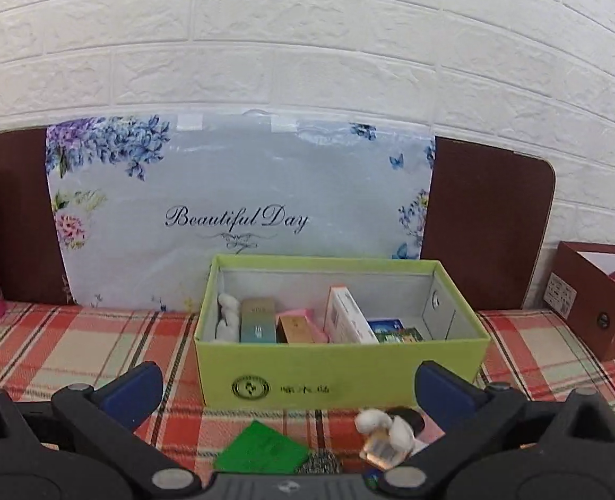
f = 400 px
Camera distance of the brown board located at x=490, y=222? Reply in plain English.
Looking through the camera, the brown board located at x=490, y=222 is about 51.0 centimetres away.

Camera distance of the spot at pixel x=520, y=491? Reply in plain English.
Looking through the camera, the spot at pixel x=520, y=491 is about 4.9 centimetres away.

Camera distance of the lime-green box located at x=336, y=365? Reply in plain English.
Looking through the camera, the lime-green box located at x=336, y=365 is about 34.0 centimetres away.

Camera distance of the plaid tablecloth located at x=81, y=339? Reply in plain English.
Looking through the camera, the plaid tablecloth located at x=81, y=339 is about 42.4 centimetres away.

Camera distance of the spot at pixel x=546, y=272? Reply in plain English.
Looking through the camera, the spot at pixel x=546, y=272 is about 58.2 centimetres away.

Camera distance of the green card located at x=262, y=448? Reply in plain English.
Looking through the camera, the green card located at x=262, y=448 is about 30.3 centimetres away.

